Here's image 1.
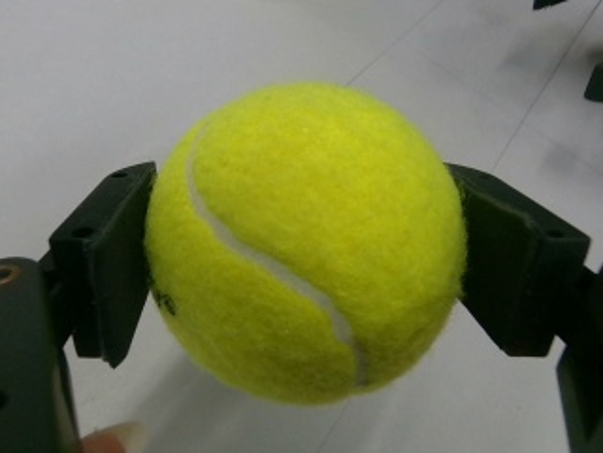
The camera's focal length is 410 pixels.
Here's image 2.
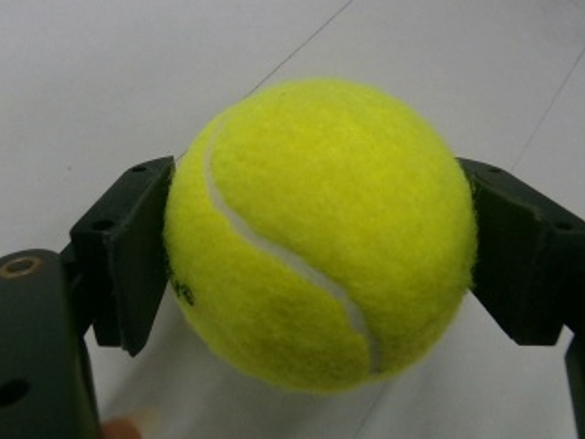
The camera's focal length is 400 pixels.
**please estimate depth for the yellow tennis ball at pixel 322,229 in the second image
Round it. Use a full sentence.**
Looking through the camera, the yellow tennis ball at pixel 322,229 in the second image is about 5 cm away.

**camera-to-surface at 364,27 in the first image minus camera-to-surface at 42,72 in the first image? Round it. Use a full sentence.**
The surface at 364,27 in the first image sits deeper in the scene than the surface at 42,72 in the first image, by 8 cm.

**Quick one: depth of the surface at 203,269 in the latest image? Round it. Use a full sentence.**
The surface at 203,269 in the latest image has a depth from the camera of 6 cm.

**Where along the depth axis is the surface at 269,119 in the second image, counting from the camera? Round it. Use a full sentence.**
The distance from the camera to the surface at 269,119 in the second image is 6 cm.

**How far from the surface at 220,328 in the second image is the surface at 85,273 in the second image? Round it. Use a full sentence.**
The estimated distance from the surface at 220,328 in the second image to the surface at 85,273 in the second image is 3 cm.

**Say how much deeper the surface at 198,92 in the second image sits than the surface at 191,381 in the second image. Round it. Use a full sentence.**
Subtracting the depth of the surface at 191,381 in the second image from that of the surface at 198,92 in the second image gives 3 cm.

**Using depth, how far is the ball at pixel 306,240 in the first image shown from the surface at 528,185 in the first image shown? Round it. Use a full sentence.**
The distance from the ball at pixel 306,240 in the first image shown to the surface at 528,185 in the first image shown is 22 cm.

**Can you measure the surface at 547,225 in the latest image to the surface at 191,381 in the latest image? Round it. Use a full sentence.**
The segment joining the surface at 547,225 in the latest image and the surface at 191,381 in the latest image has a length of 9 cm.

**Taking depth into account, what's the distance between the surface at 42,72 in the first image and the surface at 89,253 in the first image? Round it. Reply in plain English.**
Straight-line distance, the surface at 42,72 in the first image to the surface at 89,253 in the first image: 17 cm.

